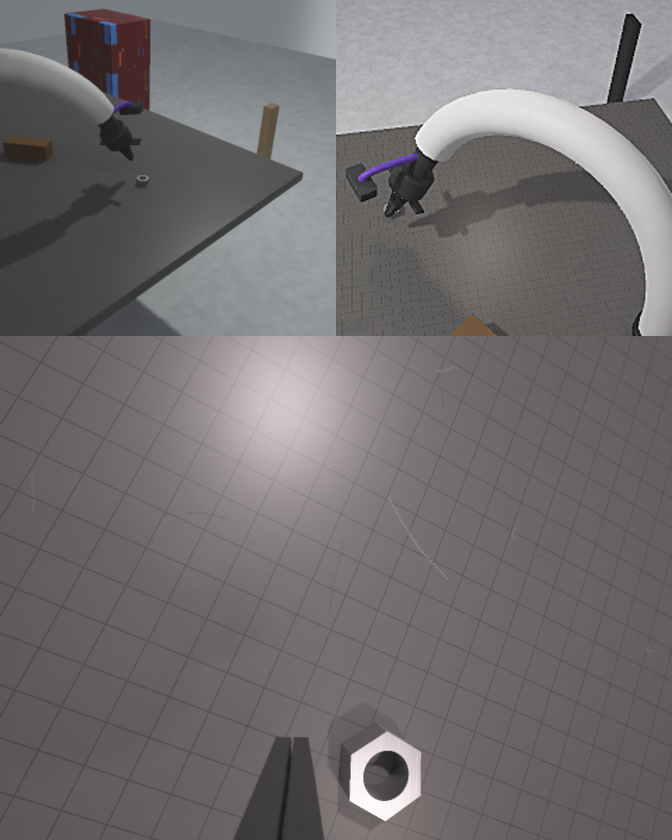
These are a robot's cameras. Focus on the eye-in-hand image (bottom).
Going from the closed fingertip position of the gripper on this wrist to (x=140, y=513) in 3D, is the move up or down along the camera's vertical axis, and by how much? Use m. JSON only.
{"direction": "up", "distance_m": 0.083}

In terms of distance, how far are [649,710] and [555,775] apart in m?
0.07

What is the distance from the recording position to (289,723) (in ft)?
0.57

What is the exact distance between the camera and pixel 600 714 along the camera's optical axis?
0.21 metres

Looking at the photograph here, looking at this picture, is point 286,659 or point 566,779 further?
point 566,779

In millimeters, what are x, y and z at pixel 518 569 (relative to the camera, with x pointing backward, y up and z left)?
(-210, 10, -100)

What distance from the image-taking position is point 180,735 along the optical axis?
0.535 ft

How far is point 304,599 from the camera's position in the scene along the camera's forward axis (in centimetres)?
18.1

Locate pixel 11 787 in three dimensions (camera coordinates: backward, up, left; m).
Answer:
(-0.147, -0.077, 0.125)

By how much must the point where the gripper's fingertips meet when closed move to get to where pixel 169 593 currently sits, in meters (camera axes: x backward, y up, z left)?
(-0.048, 0.048, 0.059)

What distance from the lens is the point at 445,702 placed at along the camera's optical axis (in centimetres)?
19.3

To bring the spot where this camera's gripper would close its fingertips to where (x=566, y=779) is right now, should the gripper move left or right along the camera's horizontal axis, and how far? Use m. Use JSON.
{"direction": "right", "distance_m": 0.137}

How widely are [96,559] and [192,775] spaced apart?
10.0 cm

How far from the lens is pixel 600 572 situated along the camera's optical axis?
0.731 feet

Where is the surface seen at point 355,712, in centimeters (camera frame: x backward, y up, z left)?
(-18.2, -5.9, -0.9)

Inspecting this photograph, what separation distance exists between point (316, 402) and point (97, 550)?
12.2 centimetres

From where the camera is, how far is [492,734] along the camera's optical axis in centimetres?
19.7

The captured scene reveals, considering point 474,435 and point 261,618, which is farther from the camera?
point 474,435

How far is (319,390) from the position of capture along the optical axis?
0.19 metres

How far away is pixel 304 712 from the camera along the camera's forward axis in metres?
0.18

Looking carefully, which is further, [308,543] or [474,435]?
[474,435]

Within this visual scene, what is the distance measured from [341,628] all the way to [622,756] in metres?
0.18

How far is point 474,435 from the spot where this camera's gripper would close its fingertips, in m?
0.19

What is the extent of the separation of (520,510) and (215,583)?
167mm

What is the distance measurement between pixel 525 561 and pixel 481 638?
51 mm
